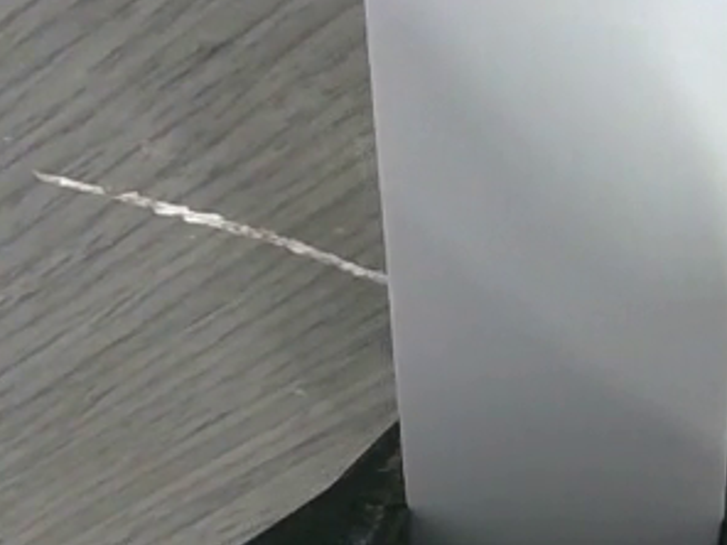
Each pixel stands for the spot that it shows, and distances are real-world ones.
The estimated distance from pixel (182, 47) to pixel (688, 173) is 3.1 inches.
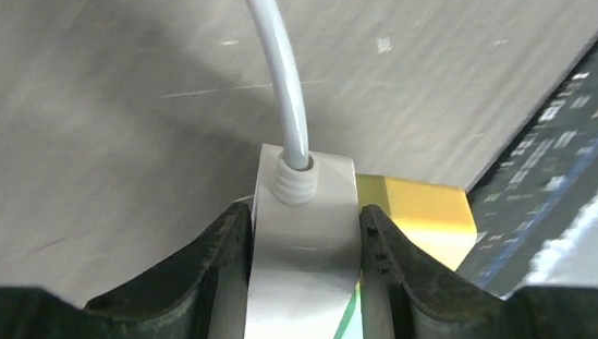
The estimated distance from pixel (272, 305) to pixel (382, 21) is 5.2 inches.
